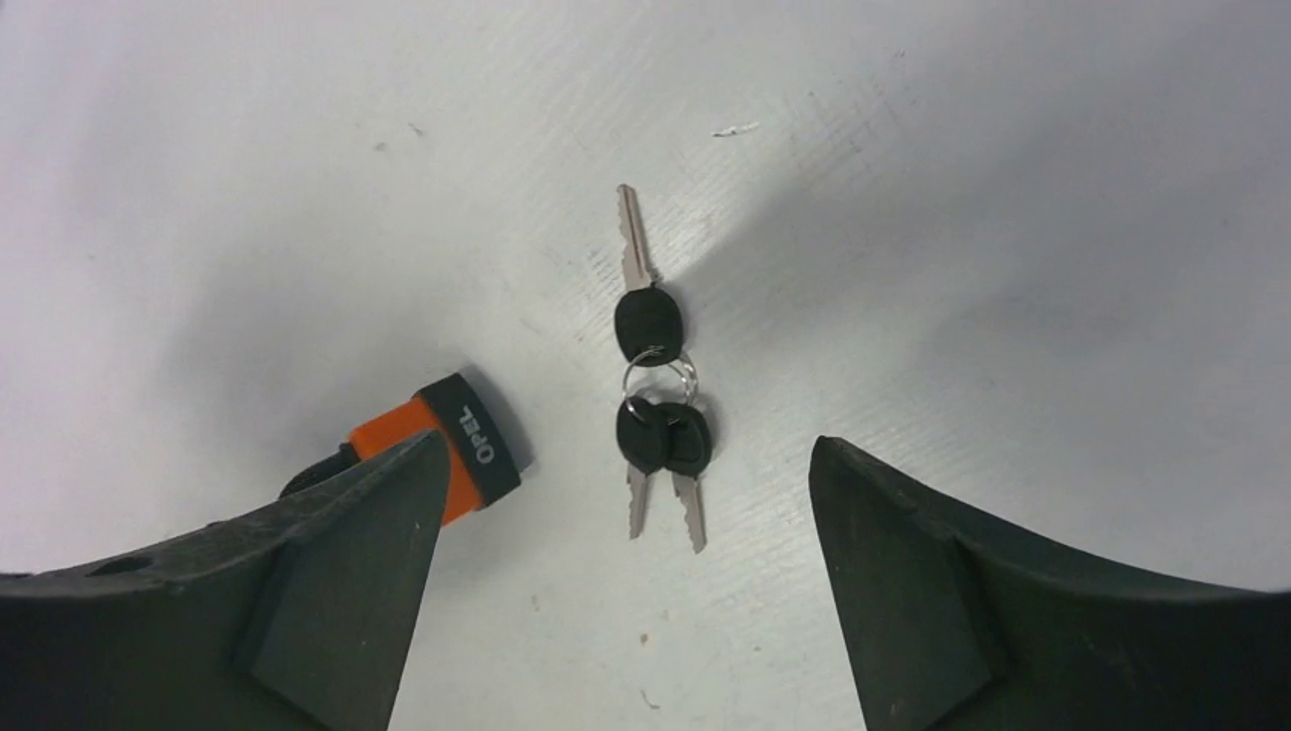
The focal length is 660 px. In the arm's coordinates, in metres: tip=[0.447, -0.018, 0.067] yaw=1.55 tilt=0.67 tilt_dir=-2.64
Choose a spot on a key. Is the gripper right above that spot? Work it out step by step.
Key: pixel (638, 427)
Going straight down, the gripper lands at: (703, 367)
Gap right in the image ≈ -0.019 m
Gap up in the image ≈ -0.020 m
Image right, in the arm's axes = (cos(yaw), sin(yaw)) = (cos(1.55), sin(1.55)) = (0.021, 1.000)
Image up, in the arm's axes = (-sin(yaw), cos(yaw)) = (-1.000, 0.021)
Move = gap right * image right + gap up * image up = -0.019 * (0.021, 1.000) + (-0.020) * (-1.000, 0.021) = (0.020, -0.019) m
Target = tip + move = (0.447, -0.018) + (0.020, -0.019) = (0.467, -0.037) m
Distance to move = sqrt(0.020^2 + (-0.019)^2) = 0.028 m
Lined up (within 0.02 m)? 0.028 >= 0.02, so no
